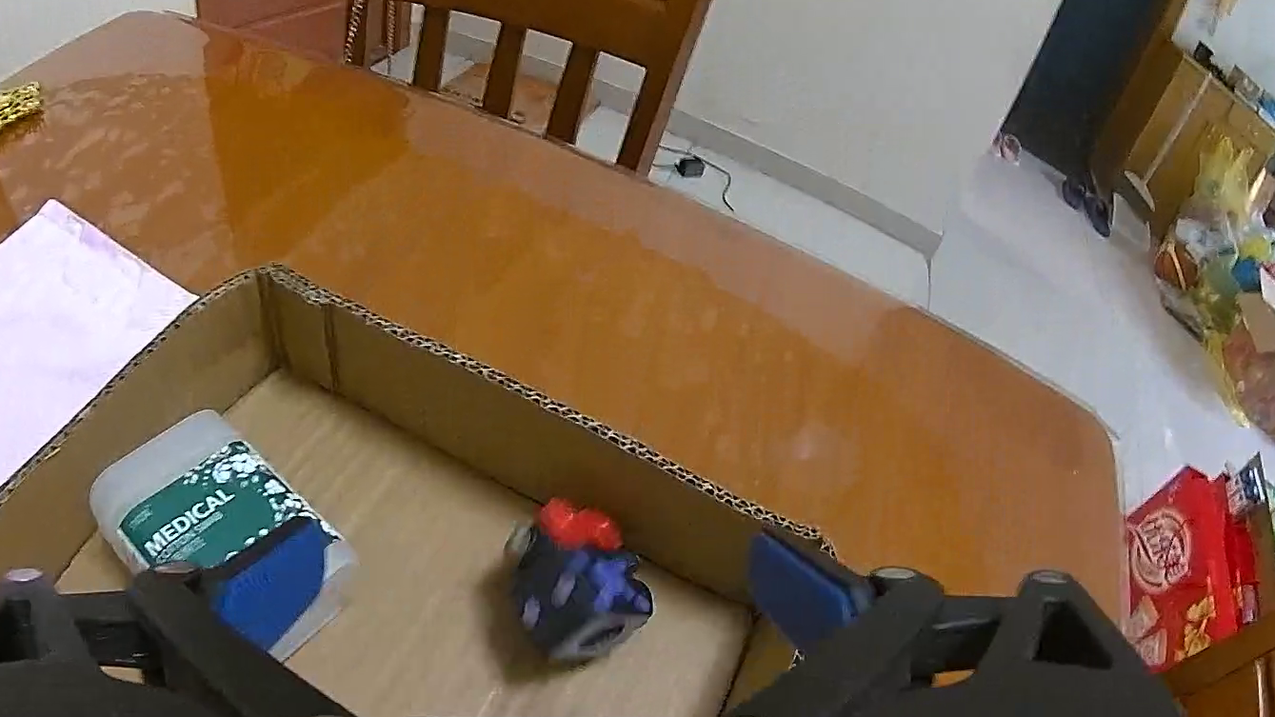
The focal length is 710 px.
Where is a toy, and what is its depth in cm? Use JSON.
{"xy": [576, 595], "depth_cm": 22.1}
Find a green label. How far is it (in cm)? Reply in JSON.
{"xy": [228, 501], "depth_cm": 21.7}
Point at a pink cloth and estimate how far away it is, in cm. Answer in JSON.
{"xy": [21, 342], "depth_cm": 30.8}
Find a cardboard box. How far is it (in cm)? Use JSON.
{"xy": [412, 445], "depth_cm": 29.7}
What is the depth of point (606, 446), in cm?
24.3
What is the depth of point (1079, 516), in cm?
33.7
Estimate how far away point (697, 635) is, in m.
0.258
